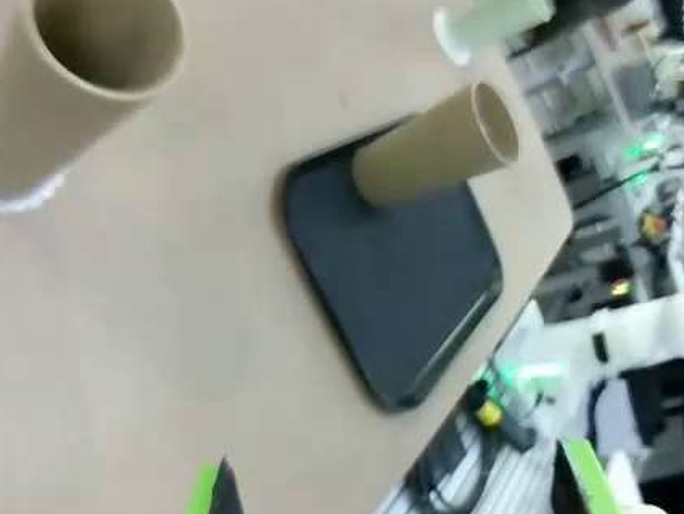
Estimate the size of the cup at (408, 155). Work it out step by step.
Real span ≈ 16.0 cm
Endpoints: (352, 177), (510, 117)
Span in pixels = √((510 - 352)² + (177 - 117)²) = 169 px
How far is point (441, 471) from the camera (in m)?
0.772
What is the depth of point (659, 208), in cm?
242.3
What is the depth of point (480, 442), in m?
0.865
